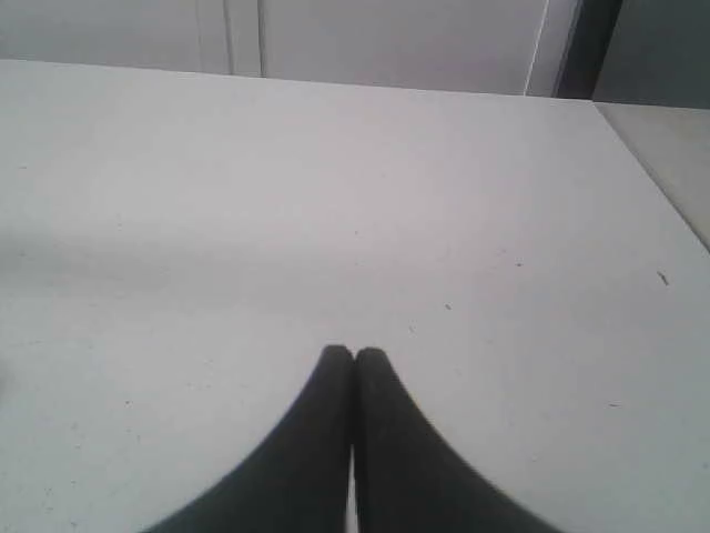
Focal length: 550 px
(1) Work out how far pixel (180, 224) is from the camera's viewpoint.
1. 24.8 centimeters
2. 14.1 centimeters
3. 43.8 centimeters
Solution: 3.
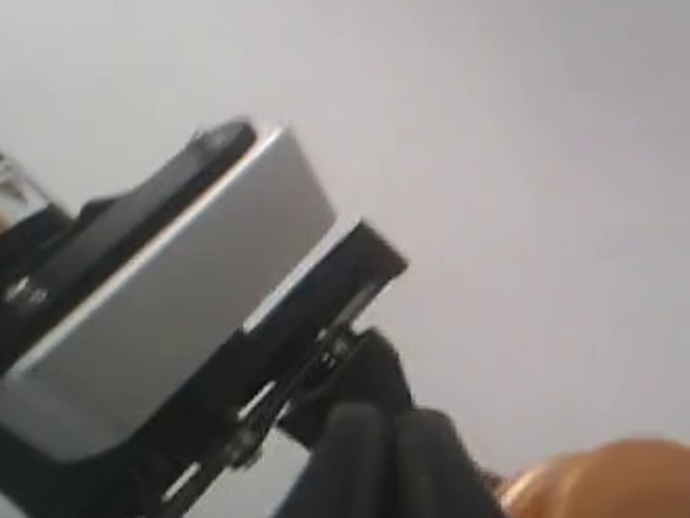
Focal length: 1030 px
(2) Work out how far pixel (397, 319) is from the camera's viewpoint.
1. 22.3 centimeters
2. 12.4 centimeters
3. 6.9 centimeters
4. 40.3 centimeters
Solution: 4.
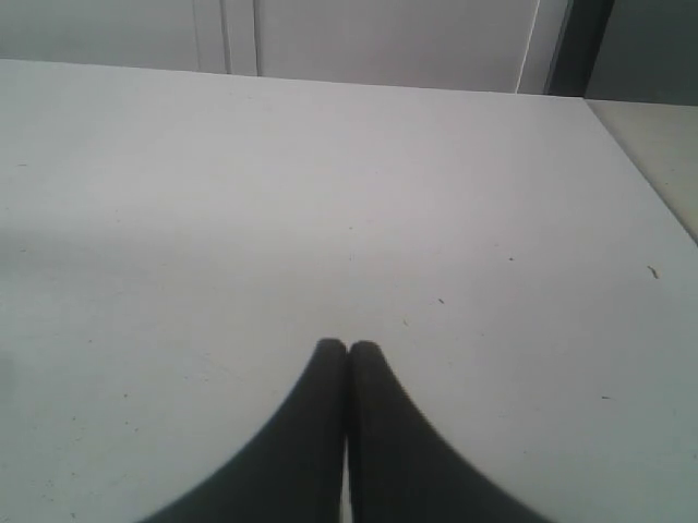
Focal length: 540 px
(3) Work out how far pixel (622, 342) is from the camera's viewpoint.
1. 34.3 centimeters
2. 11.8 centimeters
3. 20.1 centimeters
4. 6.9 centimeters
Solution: 1.
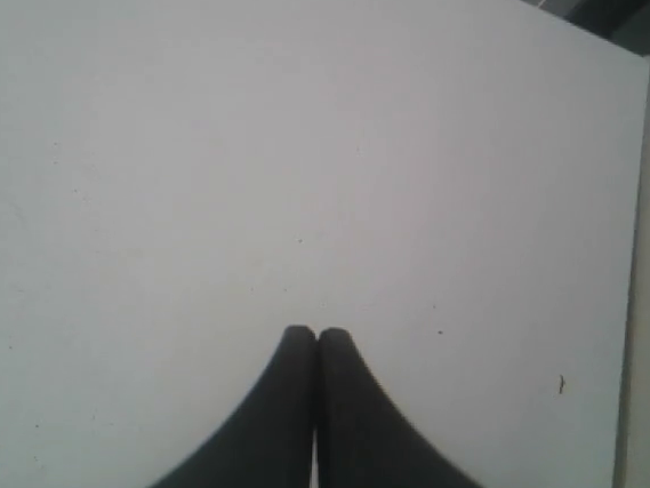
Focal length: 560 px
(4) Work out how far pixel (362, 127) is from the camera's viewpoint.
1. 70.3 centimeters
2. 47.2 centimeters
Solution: 2.
